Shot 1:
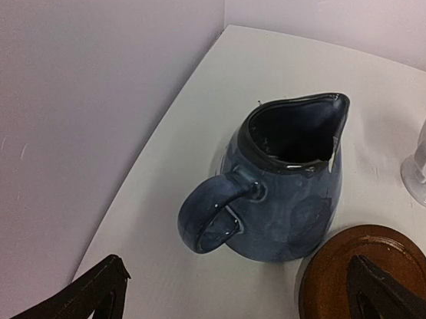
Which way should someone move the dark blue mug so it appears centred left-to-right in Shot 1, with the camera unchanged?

Left.

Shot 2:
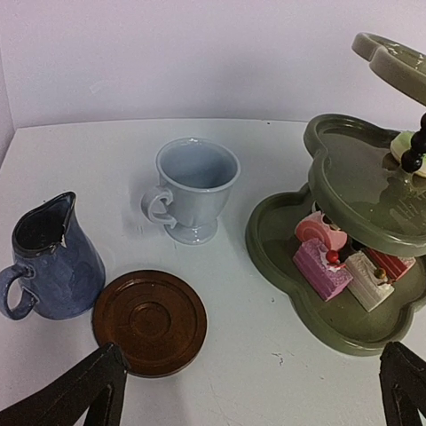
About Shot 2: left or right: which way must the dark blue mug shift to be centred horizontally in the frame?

Right.

